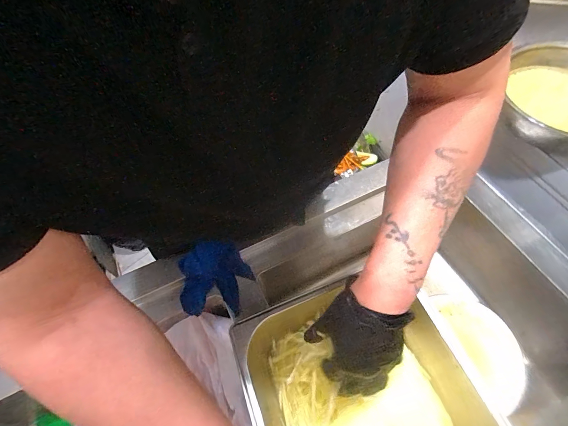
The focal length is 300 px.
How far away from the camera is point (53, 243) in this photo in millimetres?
215

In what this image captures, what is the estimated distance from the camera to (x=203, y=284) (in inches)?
22.32

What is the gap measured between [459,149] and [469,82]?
6.7cm

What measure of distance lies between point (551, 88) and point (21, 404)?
137.6cm

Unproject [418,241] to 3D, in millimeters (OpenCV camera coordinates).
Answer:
(136, 29, 306)

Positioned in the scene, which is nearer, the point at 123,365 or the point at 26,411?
the point at 123,365

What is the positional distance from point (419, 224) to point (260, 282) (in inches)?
14.14

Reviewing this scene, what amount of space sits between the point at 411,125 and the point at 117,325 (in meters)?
0.35

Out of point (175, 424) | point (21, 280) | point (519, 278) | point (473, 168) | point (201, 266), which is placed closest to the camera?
point (21, 280)

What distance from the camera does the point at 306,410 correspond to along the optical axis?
442 millimetres

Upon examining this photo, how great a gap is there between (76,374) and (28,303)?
65mm

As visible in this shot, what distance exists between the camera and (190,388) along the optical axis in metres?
0.28

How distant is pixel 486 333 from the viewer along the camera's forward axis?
592mm

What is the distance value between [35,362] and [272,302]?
398mm

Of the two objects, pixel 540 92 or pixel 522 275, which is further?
pixel 540 92

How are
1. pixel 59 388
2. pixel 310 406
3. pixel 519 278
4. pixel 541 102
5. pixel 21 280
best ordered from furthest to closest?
pixel 541 102 → pixel 519 278 → pixel 310 406 → pixel 59 388 → pixel 21 280

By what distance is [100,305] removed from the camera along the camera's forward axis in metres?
0.26

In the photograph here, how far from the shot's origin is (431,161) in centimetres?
30.4

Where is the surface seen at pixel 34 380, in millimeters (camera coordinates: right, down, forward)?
(-183, 123, 223)

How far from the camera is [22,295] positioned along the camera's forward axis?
0.21 metres

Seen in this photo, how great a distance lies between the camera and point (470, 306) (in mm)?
615

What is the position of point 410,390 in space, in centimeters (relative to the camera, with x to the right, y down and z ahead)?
(18.2, 25.5, 43.9)

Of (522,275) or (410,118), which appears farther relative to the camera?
(522,275)
